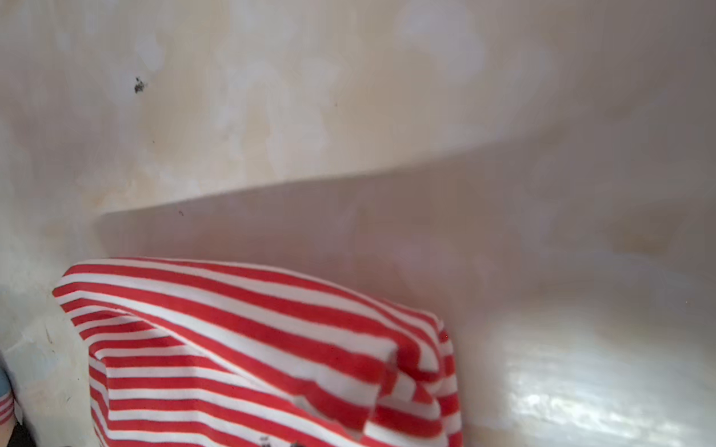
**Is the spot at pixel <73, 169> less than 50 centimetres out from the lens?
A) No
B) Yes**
B

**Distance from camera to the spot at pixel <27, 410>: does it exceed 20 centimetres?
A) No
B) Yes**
B

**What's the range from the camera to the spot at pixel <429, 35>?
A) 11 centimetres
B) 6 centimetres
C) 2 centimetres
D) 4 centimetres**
A

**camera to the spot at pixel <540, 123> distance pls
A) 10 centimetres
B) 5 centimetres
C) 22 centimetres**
A

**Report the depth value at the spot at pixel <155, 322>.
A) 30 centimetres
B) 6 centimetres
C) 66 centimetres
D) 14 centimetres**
D

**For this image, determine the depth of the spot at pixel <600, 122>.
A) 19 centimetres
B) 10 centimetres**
B

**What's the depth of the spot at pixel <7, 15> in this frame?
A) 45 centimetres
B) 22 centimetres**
B

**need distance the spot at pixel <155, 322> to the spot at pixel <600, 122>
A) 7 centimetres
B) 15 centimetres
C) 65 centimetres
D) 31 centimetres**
B

